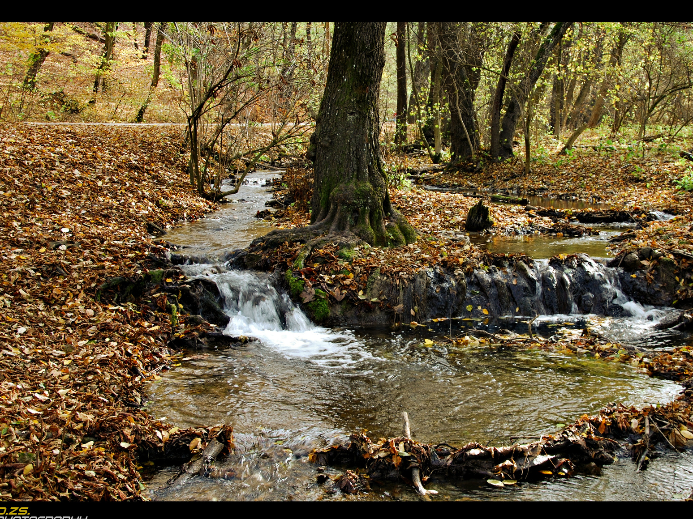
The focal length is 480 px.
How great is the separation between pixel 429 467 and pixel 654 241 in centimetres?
720

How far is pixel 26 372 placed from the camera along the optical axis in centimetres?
460

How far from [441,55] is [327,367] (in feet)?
55.2

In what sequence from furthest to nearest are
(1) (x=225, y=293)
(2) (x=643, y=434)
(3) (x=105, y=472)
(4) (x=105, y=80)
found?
(4) (x=105, y=80) > (1) (x=225, y=293) > (2) (x=643, y=434) > (3) (x=105, y=472)

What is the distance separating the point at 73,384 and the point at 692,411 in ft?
19.1

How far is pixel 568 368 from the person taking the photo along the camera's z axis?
18.8 ft

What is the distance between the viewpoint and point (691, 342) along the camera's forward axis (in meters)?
6.47

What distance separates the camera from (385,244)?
28.7 ft

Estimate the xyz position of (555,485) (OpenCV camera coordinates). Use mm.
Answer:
(1573, 1704, 3588)

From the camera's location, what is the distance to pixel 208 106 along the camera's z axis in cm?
1345

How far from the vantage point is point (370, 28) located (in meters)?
8.43

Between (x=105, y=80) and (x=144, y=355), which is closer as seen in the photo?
(x=144, y=355)

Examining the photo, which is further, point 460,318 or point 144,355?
point 460,318

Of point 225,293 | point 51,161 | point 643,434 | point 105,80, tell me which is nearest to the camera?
point 643,434

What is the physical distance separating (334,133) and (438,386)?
514cm

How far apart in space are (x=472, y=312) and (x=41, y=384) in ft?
19.2

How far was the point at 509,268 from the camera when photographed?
8.16 metres

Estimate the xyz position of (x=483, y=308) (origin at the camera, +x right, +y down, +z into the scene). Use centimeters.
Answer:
(223, 79, 778)

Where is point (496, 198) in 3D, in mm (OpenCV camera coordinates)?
(4956, -2018, 15780)

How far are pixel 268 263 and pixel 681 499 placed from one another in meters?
6.44

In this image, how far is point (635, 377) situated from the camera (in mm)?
5455

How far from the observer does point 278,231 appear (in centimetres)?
896
